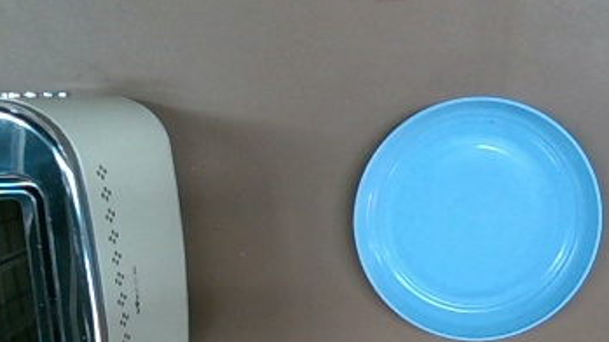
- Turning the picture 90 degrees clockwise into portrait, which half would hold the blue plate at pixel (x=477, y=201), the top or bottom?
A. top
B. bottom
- B
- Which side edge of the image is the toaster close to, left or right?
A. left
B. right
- A
